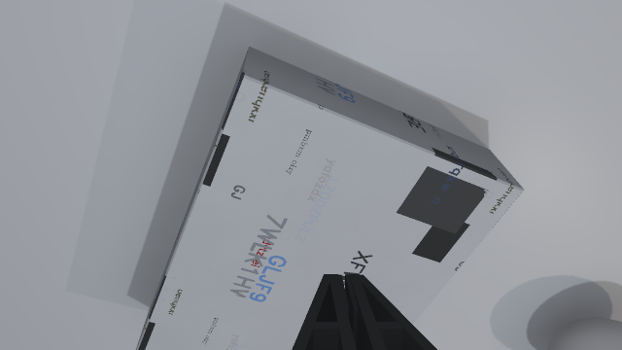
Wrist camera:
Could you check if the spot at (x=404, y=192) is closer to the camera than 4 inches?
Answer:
no
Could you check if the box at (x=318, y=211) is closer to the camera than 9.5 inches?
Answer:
yes
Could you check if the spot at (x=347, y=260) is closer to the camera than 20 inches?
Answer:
yes
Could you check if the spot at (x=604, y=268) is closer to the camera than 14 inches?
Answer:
yes
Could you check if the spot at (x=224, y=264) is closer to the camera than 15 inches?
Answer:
yes
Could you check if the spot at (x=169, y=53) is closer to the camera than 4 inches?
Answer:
no
